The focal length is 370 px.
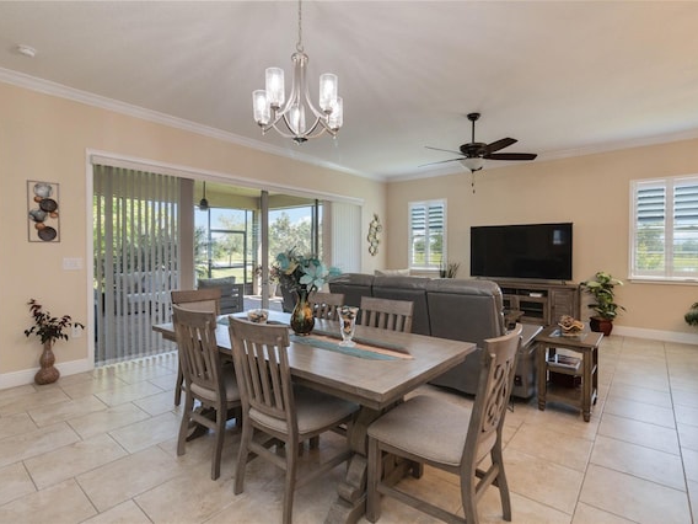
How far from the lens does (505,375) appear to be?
5.42 ft

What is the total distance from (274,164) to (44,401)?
400cm

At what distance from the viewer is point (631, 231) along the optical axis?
5.41 m

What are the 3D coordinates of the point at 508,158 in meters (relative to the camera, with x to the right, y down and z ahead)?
(1.95, -1.27, 4.48)

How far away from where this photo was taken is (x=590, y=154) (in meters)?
5.71

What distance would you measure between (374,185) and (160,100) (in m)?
4.68

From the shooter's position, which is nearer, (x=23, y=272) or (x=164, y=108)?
(x=23, y=272)

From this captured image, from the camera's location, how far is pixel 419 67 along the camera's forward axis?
10.5 ft

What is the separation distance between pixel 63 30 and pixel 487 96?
12.2ft

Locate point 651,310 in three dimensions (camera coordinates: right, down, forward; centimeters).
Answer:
(437, 70, 529)

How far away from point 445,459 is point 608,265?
17.8 ft

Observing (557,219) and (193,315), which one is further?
(557,219)

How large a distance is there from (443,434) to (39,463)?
246 centimetres

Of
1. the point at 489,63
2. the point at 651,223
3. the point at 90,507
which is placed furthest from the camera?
the point at 651,223

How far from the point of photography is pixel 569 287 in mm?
5534

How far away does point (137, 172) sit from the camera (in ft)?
14.0

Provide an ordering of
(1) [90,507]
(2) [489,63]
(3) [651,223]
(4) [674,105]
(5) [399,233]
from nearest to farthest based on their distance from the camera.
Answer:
(1) [90,507] < (2) [489,63] < (4) [674,105] < (3) [651,223] < (5) [399,233]

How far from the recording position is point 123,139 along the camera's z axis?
13.4ft

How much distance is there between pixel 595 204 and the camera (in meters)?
5.70

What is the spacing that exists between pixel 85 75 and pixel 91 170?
946 millimetres

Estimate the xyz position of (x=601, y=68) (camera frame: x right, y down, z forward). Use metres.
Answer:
(2.23, -1.71, 3.23)

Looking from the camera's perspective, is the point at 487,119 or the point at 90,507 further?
the point at 487,119

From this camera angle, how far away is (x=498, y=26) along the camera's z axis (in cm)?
261
